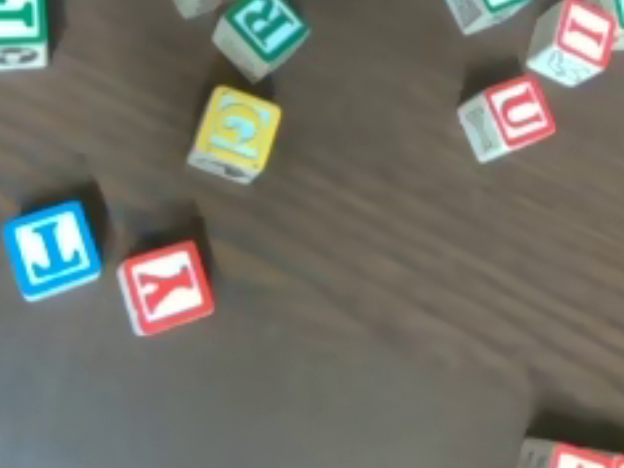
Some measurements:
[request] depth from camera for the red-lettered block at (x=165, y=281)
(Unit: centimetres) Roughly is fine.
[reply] About 34 centimetres
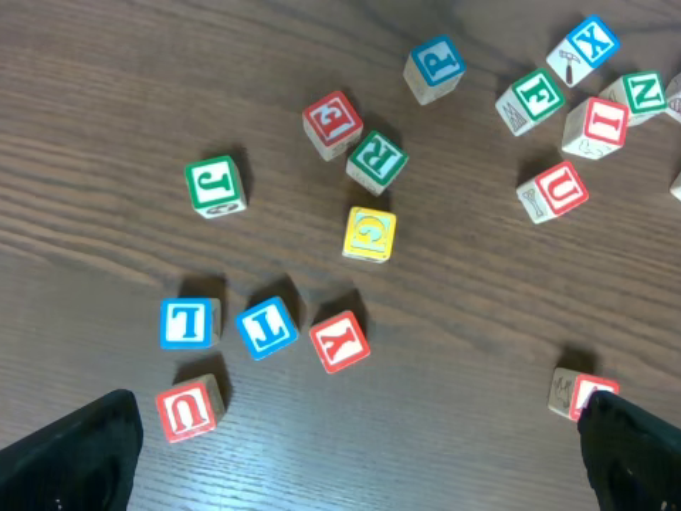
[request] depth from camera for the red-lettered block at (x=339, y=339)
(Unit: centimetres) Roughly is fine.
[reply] About 29 centimetres
